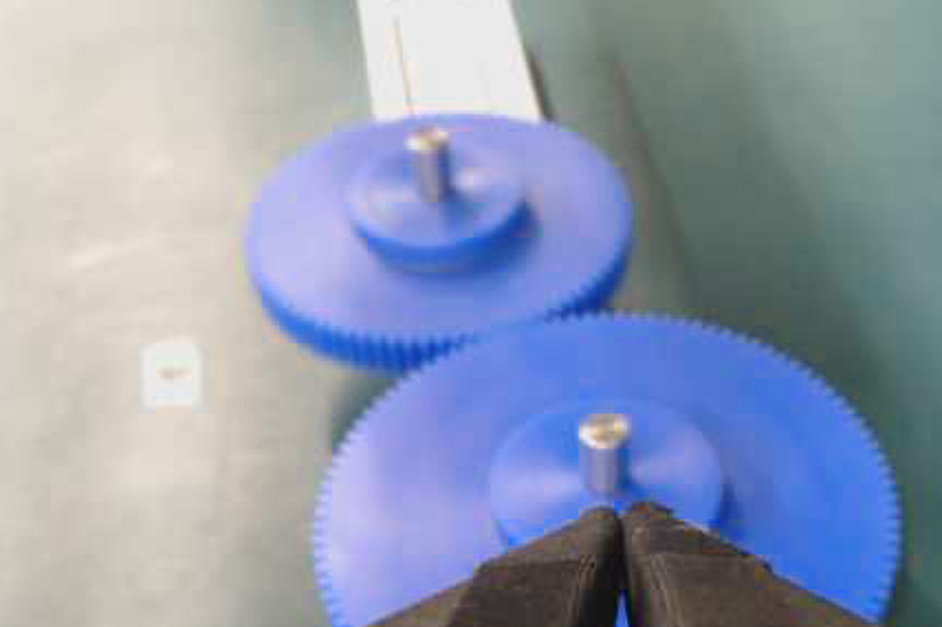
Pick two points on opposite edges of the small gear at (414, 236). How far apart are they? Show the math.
Physical span ≈ 12.0 cm
Edge pixels: (255, 287), (618, 173)
Span in pixels = √((618 − 255)² + (287 − 173)²) = 380 px
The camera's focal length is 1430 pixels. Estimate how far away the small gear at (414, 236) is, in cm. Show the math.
Distance from the camera = focal length × physical span / span in pixels = 1430 × 12.0 / 380 = 45.2 cm
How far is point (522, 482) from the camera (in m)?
0.36
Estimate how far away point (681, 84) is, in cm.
58.8
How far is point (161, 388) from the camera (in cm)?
47.4
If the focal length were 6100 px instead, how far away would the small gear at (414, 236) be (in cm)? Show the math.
Distance from the camera = focal length × physical span / span in pixels = 6100 × 12.0 / 380 = 192.6 cm
